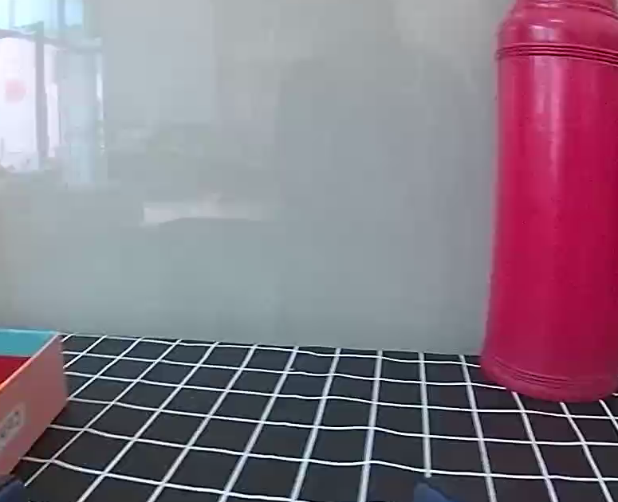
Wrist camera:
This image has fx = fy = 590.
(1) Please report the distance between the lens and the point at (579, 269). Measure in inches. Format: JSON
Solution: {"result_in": 17.2}
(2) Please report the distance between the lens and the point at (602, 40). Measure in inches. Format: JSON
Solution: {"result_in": 15.9}
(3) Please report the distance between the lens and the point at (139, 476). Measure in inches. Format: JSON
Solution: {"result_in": 12.9}
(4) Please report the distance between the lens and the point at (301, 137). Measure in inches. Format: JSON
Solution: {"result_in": 22.3}
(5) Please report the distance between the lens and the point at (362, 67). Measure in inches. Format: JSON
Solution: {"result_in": 21.7}
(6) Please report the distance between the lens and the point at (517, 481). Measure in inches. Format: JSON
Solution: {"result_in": 13.0}
